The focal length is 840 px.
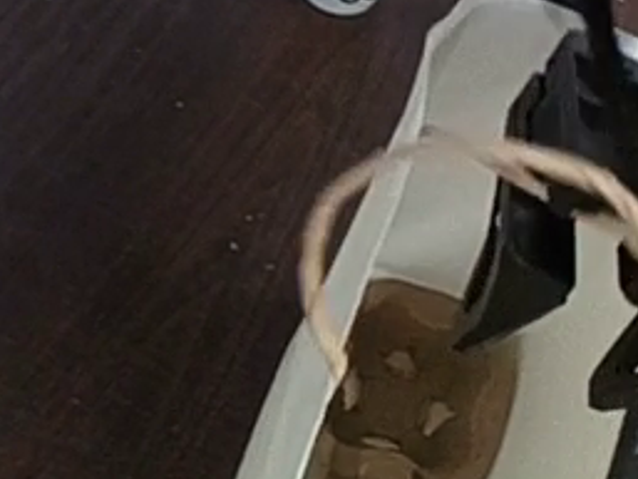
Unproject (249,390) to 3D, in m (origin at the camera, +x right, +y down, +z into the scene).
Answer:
(-0.037, 0.084, 0.458)

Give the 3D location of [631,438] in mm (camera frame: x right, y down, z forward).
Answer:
(68, 43, 170)

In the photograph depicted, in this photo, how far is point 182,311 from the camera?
1.549 feet

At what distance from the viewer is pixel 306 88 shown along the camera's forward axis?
566 millimetres

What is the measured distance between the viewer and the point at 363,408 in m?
0.45

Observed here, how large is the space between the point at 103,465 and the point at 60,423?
0.03 metres

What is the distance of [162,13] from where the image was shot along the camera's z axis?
0.57 metres

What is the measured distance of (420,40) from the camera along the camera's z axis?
0.61m

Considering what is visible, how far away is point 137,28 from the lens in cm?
56.5

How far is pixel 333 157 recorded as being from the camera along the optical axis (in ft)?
1.78

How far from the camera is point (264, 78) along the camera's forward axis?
0.56 meters

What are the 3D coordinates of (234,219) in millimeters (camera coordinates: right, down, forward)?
(-51, -12, 508)

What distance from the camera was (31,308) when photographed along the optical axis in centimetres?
45.4
